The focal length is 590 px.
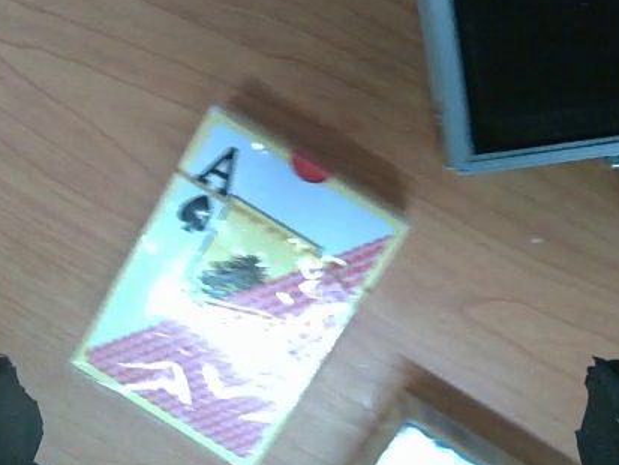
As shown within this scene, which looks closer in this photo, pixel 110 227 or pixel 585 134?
pixel 585 134

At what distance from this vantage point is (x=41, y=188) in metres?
0.190

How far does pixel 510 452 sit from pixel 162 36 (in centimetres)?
17.2

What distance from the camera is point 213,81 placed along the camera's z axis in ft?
0.588

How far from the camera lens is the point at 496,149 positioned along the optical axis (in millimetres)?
148

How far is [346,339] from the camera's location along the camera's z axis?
0.629 ft

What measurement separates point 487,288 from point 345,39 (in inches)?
3.47

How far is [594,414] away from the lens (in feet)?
0.306

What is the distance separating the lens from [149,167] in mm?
186

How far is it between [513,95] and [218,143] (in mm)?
80

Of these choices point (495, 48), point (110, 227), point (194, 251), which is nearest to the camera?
point (495, 48)

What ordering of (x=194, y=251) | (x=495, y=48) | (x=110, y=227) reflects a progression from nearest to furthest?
(x=495, y=48), (x=194, y=251), (x=110, y=227)

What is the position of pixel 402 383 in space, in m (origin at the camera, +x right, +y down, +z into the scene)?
(0.030, 0.048, 0.193)

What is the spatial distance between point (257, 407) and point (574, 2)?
0.465 feet

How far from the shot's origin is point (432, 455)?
6.91 inches

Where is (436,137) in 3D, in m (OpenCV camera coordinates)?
(0.039, -0.029, 0.177)

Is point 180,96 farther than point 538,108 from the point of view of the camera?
Yes

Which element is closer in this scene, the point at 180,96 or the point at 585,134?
the point at 585,134

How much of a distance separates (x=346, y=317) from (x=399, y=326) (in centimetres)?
2.7

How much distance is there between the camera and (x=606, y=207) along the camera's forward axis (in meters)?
0.177

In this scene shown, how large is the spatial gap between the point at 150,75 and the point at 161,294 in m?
0.068

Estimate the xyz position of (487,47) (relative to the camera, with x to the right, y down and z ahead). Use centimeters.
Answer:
(4.6, -4.8, 14.8)

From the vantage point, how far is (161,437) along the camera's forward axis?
20.4 centimetres
